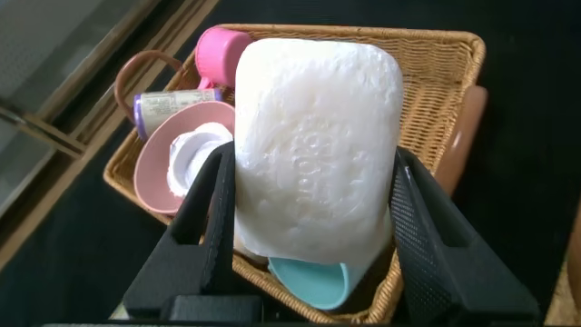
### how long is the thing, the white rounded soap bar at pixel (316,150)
9.2 cm.

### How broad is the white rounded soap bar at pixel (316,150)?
6.2 cm.

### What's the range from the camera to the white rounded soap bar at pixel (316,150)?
11.3 cm.

